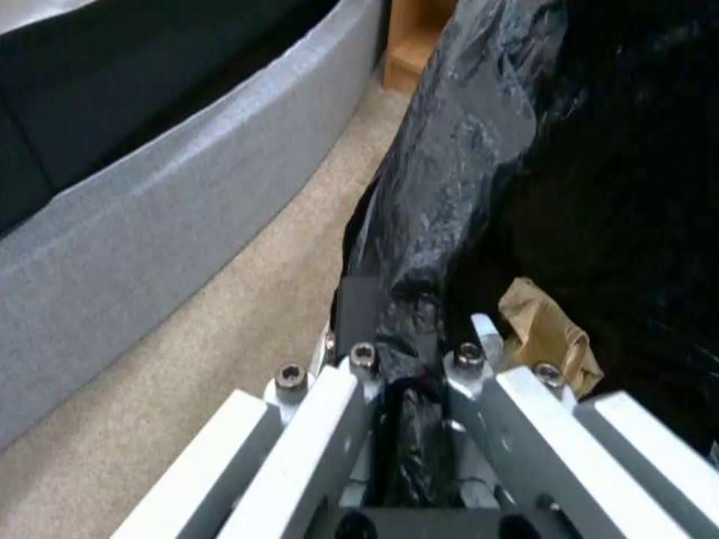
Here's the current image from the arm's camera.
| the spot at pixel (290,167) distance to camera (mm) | 630 |
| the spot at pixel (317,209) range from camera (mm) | 673 |
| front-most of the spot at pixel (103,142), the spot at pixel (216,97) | spot at pixel (103,142) |
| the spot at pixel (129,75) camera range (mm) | 390 |
